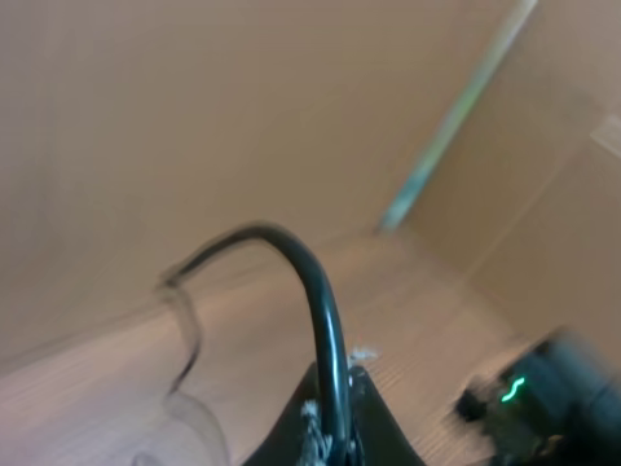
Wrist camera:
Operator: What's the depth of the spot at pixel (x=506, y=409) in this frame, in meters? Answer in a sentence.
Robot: The spot at pixel (x=506, y=409) appears at a camera distance of 0.34 meters.
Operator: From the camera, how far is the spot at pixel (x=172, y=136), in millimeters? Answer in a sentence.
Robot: Seen from the camera, the spot at pixel (x=172, y=136) lies at a depth of 469 millimeters.
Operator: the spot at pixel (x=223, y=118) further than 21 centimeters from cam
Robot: Yes.
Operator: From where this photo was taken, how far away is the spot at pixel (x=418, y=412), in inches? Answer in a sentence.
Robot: The distance between the lens and the spot at pixel (x=418, y=412) is 26 inches.
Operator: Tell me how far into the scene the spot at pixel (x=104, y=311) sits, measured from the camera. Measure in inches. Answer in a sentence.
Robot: The spot at pixel (x=104, y=311) has a depth from the camera of 24 inches.
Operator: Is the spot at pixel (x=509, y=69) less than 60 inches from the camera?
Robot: Yes.
